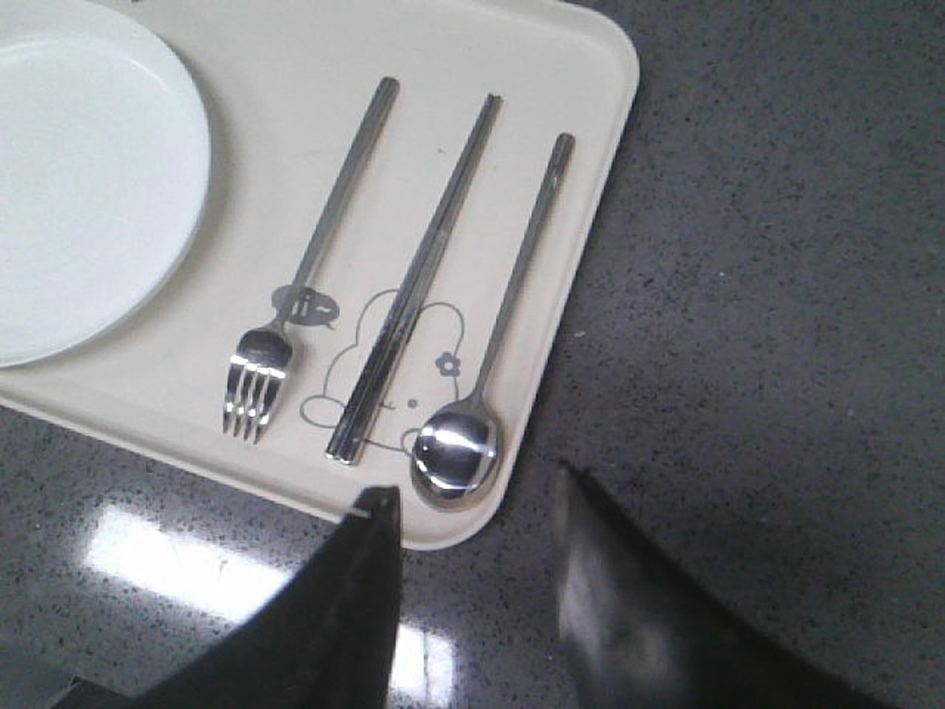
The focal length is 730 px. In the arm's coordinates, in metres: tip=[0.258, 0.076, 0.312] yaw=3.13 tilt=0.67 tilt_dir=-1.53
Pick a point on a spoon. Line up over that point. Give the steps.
Spoon: at (458, 446)
Going straight down, the gripper lands at: (508, 560)
Error right in the image ≈ -0.020 m
Error up in the image ≈ 0.046 m
Image right, in the arm's axes = (cos(yaw), sin(yaw)) = (cos(3.13), sin(3.13)) = (-1.000, 0.012)
Image up, in the arm's axes = (-sin(yaw), cos(yaw)) = (-0.012, -1.000)
Move = error right · image right + error up · image up = -0.020 · (-1.000, 0.012) + 0.046 · (-0.012, -1.000) = (0.019, -0.046) m
Goal = tip + move = (0.258, 0.076) + (0.019, -0.046) = (0.277, 0.030) m
Length of the move = √(0.019² + (-0.046)²) = 0.050 m
Lined up to begin with (within 0.02 m)? 0.050 ≥ 0.02, so no
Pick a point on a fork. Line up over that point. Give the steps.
Fork: at (260, 361)
Going straight down, the gripper lands at: (508, 560)
Error right in the image ≈ -0.103 m
Error up in the image ≈ 0.084 m
Image right, in the arm's axes = (cos(yaw), sin(yaw)) = (cos(3.13), sin(3.13)) = (-1.000, 0.012)
Image up, in the arm's axes = (-sin(yaw), cos(yaw)) = (-0.012, -1.000)
Move = error right · image right + error up · image up = -0.103 · (-1.000, 0.012) + 0.084 · (-0.012, -1.000) = (0.102, -0.085) m
Goal = tip + move = (0.258, 0.076) + (0.102, -0.085) = (0.360, -0.009) m
Length of the move = √(0.102² + (-0.085)²) = 0.133 m
Lined up to begin with (within 0.02 m)? 0.133 ≥ 0.02, so no
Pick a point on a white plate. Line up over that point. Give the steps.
White plate: at (104, 118)
Going straight down, the gripper lands at: (508, 560)
Error right in the image ≈ -0.188 m
Error up in the image ≈ 0.210 m
Image right, in the arm's axes = (cos(yaw), sin(yaw)) = (cos(3.13), sin(3.13)) = (-1.000, 0.012)
Image up, in the arm's axes = (-sin(yaw), cos(yaw)) = (-0.012, -1.000)
Move = error right · image right + error up · image up = -0.188 · (-1.000, 0.012) + 0.210 · (-0.012, -1.000) = (0.185, -0.212) m
Goal = tip + move = (0.258, 0.076) + (0.185, -0.212) = (0.443, -0.136) m
Length of the move = √(0.185² + (-0.212)²) = 0.281 m
Lined up to begin with (within 0.02 m)? 0.281 ≥ 0.02, so no
